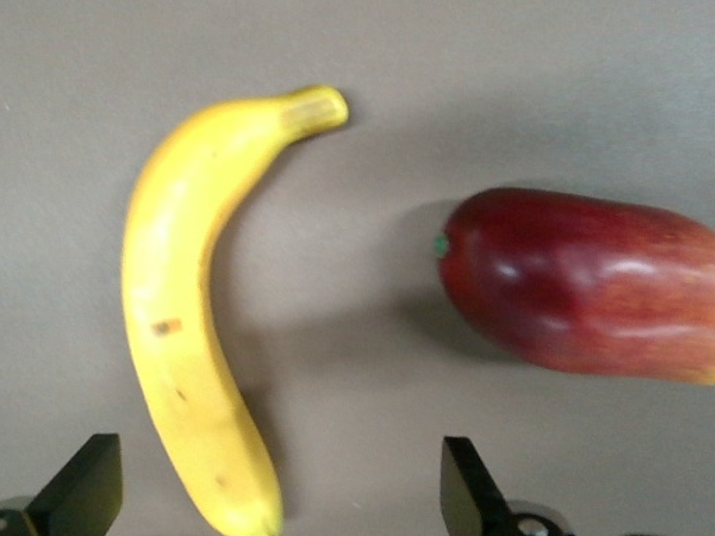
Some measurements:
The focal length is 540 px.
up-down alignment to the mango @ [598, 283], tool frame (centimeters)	5 up
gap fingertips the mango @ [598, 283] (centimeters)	12
